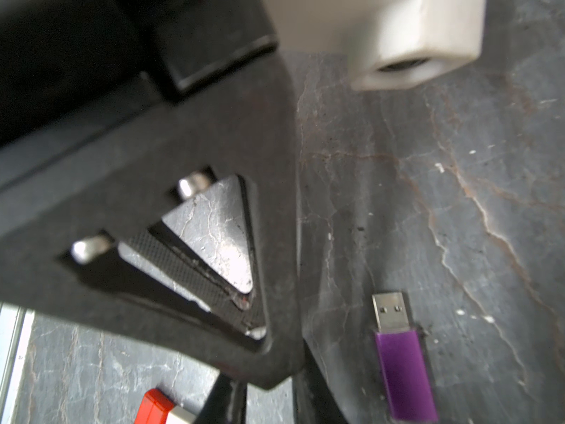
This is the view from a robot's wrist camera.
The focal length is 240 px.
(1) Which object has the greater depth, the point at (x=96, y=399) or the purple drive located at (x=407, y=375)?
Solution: The point at (x=96, y=399) is the more distant one.
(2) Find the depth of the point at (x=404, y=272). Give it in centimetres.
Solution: Close to 11.1 cm.
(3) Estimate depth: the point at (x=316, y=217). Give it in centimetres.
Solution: The depth is 12.5 cm.
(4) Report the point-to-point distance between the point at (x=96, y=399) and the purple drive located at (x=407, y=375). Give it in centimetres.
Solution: Looks like 17.8 cm.
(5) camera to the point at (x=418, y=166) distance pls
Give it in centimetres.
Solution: Roughly 11.7 cm.
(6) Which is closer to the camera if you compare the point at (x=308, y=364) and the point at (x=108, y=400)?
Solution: The nearer one is the point at (x=308, y=364).
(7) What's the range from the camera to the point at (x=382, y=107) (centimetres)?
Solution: Approximately 12.6 cm.
